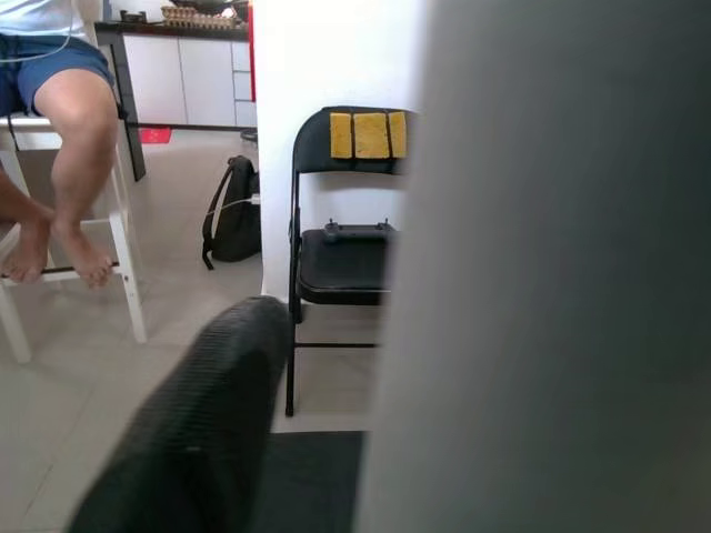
### what depth is the spot at pixel (239,327) at
In mm, please.
around 72 mm

### the camera and the spot at pixel (549,512) less than 100 mm apart? Write 1 for yes and 0 for no.
1

### Please tell me the depth of the spot at pixel (216,370) as seen from the camera. In mm, please.
around 66 mm

### The spot at pixel (578,339) — depth, in mm?
around 56 mm

### How far from the camera would you say the spot at pixel (664,228) is, in mm?
around 52 mm

### If you measured straight from the spot at pixel (664,228) to the spot at pixel (549,512) with a ruler, what would you get, in mm?
around 40 mm

### Which is closer to where the photo was taken from, the spot at pixel (509,416) or the spot at pixel (102,146)?
the spot at pixel (509,416)

